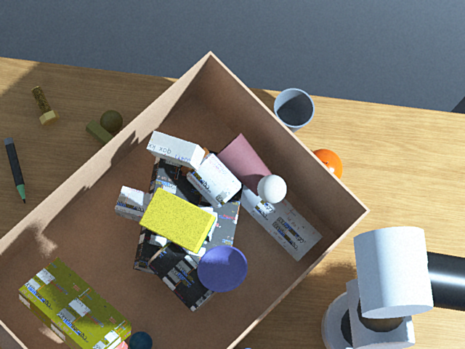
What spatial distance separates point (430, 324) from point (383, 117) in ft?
1.352

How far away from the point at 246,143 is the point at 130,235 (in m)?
0.280

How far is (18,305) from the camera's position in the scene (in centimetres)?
272.0

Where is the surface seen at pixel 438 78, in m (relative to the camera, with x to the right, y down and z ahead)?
(0.474, -0.221, 3.469)

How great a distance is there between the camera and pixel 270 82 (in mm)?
3580

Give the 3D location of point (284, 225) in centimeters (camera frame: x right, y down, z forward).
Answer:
(9.5, 9.3, 277.0)

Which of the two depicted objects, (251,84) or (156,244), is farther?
(251,84)

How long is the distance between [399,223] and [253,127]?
13.68 inches

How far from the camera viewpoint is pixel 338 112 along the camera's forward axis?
291.9cm

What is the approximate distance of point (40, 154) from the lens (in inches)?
110.47

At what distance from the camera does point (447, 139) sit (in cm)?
293.8

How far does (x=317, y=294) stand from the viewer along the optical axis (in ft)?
9.230

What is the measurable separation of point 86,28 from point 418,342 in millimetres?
1061

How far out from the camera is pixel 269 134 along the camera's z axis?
2736mm

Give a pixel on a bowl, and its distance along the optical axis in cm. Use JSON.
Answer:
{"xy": [222, 268], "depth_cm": 263.2}

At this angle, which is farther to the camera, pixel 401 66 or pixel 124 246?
pixel 401 66

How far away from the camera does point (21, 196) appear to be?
2.768 meters

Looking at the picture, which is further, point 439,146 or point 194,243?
point 439,146
